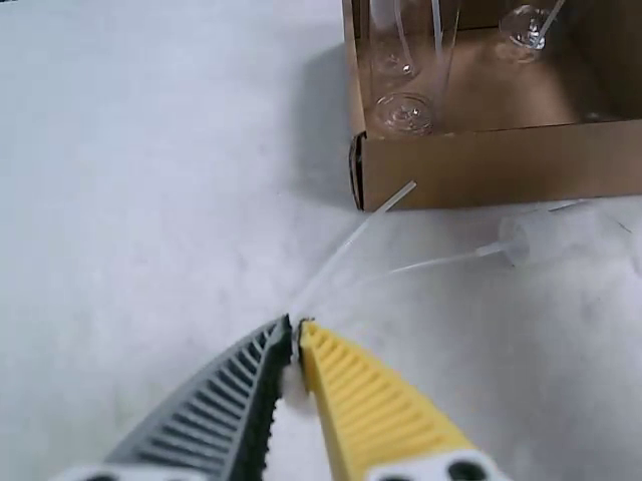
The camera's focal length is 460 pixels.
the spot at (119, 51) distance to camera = 13 inches
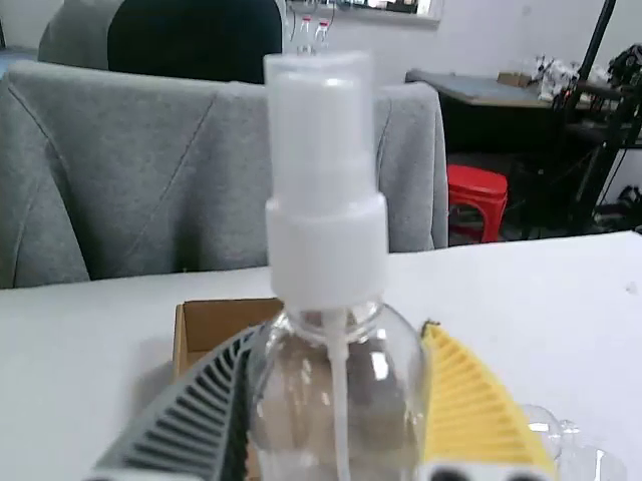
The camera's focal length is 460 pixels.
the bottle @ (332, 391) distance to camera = 3 inches
